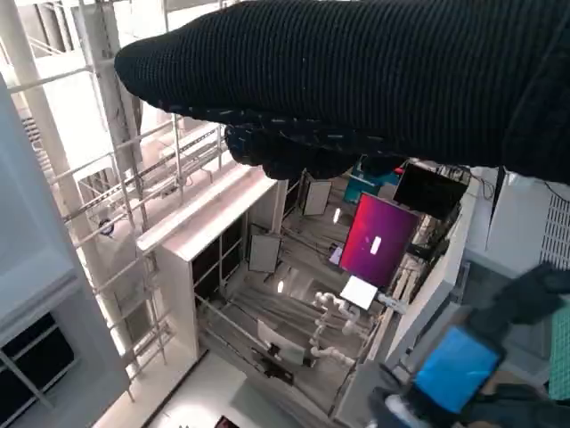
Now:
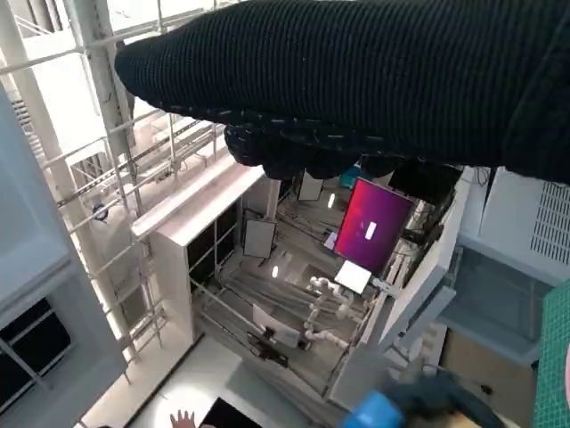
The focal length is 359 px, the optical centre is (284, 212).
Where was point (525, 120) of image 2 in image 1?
on the gripper
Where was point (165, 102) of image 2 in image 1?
on the gripper
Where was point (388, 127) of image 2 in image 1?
on the gripper
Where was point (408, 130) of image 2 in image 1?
on the gripper
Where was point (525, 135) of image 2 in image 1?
on the gripper
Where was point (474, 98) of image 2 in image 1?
on the gripper
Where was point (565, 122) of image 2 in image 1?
on the gripper
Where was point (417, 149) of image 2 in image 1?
on the gripper
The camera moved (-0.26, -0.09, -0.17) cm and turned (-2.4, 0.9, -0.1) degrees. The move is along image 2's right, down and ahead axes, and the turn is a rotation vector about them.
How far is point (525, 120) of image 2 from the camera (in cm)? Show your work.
Match in image 1: it moves with the camera, so can't triangulate
Depth ≈ 4.9 cm
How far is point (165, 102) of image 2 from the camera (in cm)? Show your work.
Match in image 1: it moves with the camera, so can't triangulate
Depth ≈ 7.8 cm
